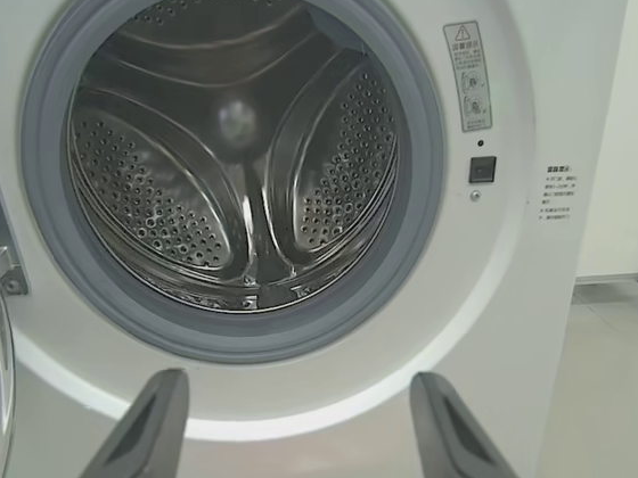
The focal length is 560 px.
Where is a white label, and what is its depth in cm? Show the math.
Location: (463, 34)
Endpoints: (460, 23), (480, 129)
Span in pixels = sqrt((480 - 460)^2 + (129 - 23)^2) = 108 px
Physical span ≈ 7.8 cm
Distance from the camera = focal length * physical span / span in pixels = 560 * 7.8 / 108 = 40.4 cm
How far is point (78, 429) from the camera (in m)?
0.494
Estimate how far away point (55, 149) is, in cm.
40.5
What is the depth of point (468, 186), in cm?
45.4
